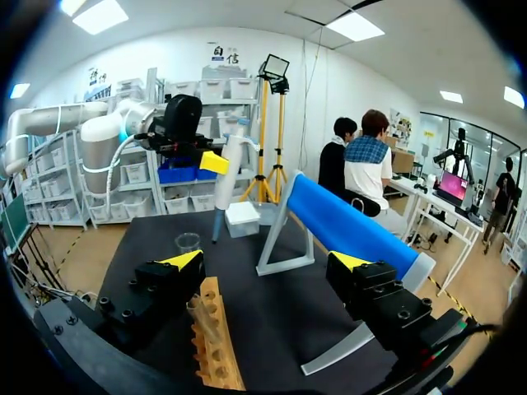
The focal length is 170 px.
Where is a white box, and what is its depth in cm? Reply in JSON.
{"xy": [242, 217], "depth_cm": 56.6}
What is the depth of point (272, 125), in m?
2.310
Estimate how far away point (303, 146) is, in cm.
261.6
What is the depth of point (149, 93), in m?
1.244
